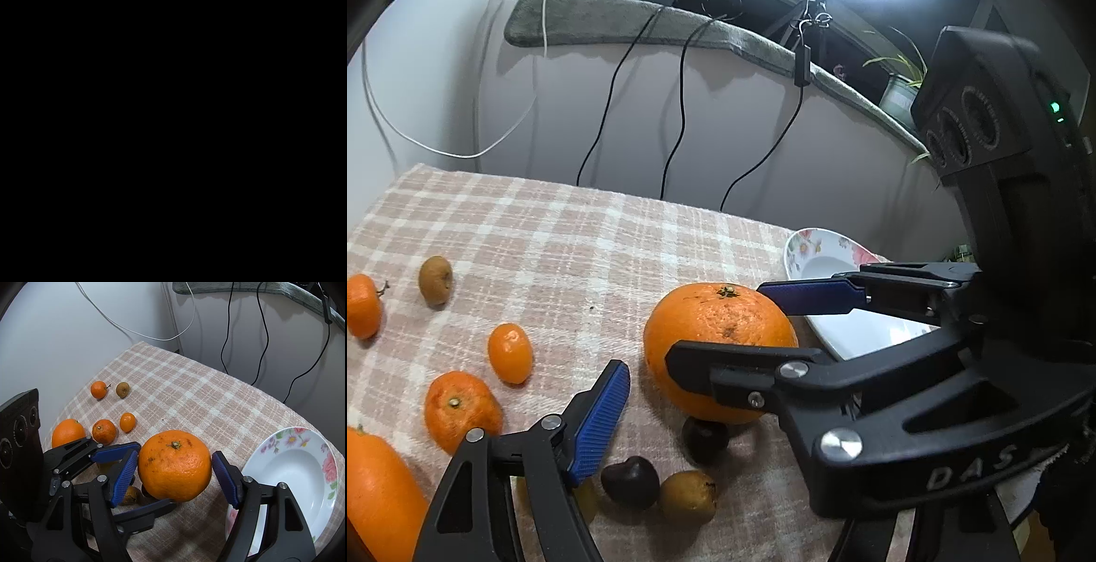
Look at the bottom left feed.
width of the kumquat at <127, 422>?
Maybe 2.8 cm.

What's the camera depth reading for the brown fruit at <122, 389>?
Approximately 21.8 cm.

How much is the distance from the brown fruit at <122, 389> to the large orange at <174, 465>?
Around 17.4 cm, point to point.

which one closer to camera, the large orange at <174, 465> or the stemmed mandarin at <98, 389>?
The large orange, it seems.

